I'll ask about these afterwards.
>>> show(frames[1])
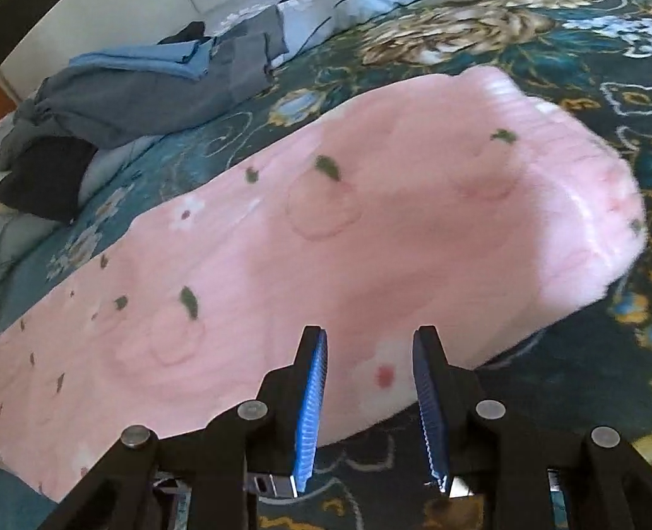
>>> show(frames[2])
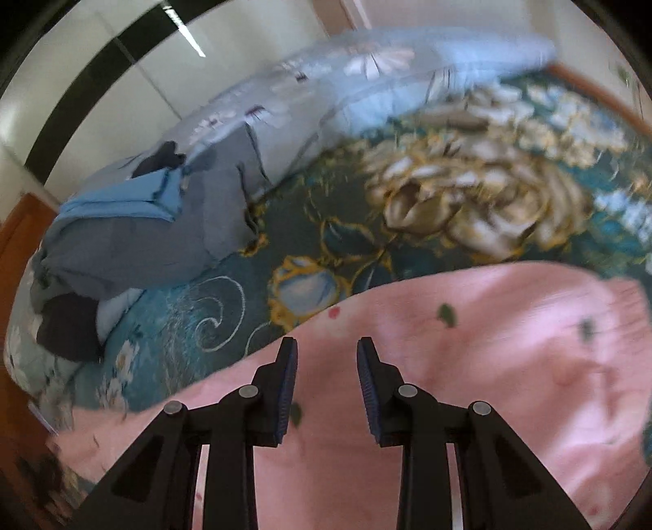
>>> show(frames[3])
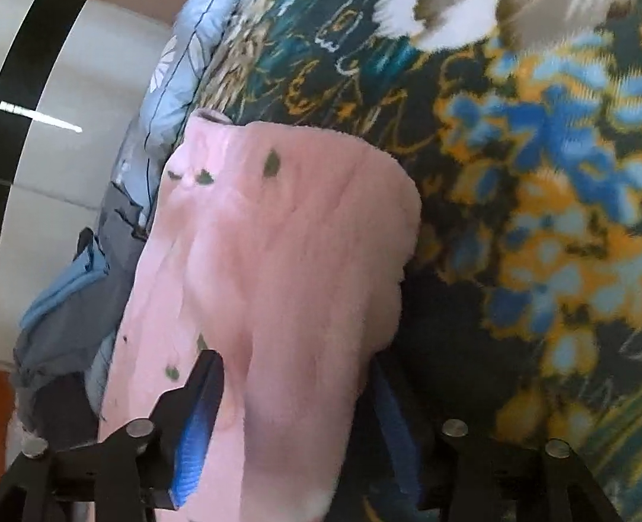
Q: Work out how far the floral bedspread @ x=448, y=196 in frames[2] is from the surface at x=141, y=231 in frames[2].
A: It's about 38.2 cm.
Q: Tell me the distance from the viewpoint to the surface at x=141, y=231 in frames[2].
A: That's 28.1 cm.
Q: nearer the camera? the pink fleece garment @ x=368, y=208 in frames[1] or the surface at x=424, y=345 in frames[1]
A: The closer one is the surface at x=424, y=345 in frames[1].
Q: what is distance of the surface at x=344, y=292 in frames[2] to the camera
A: Estimated at 18.9 cm.
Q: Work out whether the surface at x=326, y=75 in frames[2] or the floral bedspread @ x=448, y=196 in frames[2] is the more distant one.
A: Farther: the surface at x=326, y=75 in frames[2]
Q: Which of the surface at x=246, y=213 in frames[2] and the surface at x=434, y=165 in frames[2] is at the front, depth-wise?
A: The surface at x=434, y=165 in frames[2] is nearer.
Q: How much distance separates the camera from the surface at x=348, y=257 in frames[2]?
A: 20.3 cm from the camera.
